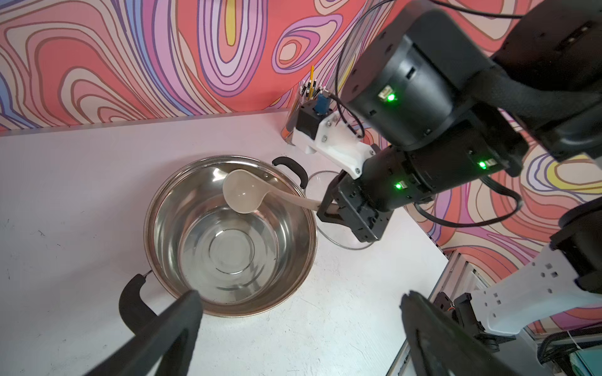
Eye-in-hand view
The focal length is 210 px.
Query: my fingertips and the steel pot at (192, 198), less than 200 millimetres apart?
Result: No.
